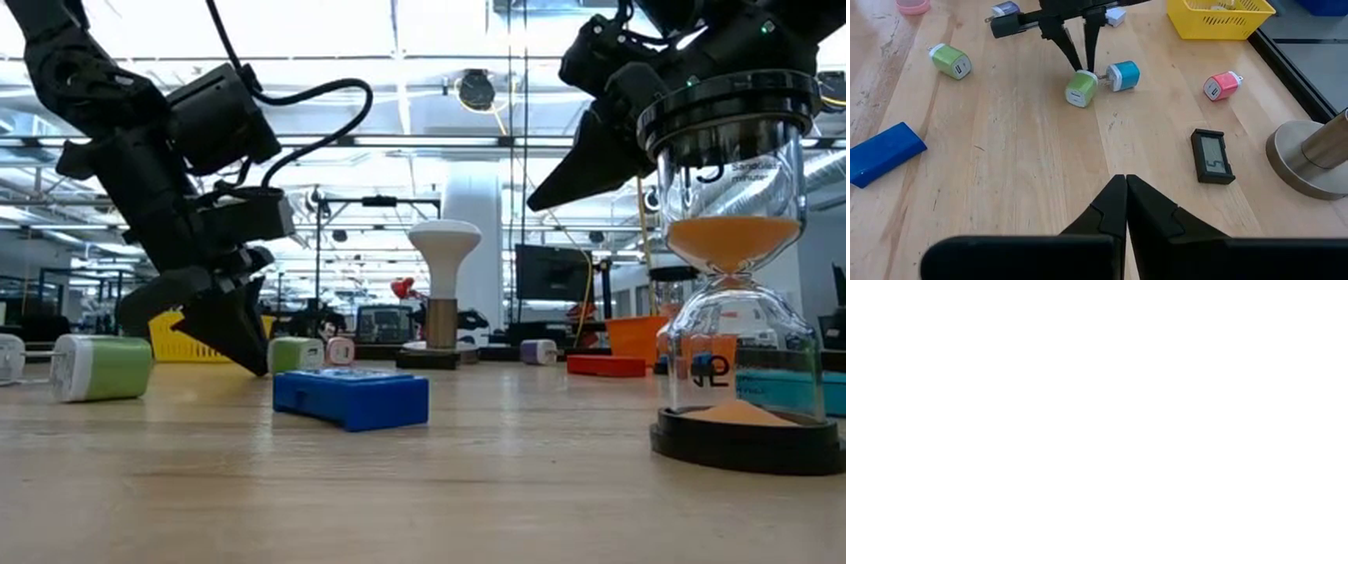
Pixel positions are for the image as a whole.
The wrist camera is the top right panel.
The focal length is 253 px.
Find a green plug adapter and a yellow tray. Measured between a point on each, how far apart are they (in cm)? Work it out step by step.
Green plug adapter: pixel (1081, 89), depth ≈ 29.5 cm
Yellow tray: pixel (1223, 18), depth ≈ 39.8 cm
Difference across the image ≈ 25.6 cm
Depth difference = 39.8 - 29.5 = 10.3 cm
Straight-line distance = √(difference across the image² + depth difference²) = √(25.6² + 10.3²) = 27.6 cm
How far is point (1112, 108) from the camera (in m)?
0.318
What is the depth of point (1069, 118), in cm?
30.1
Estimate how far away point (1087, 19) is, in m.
0.284
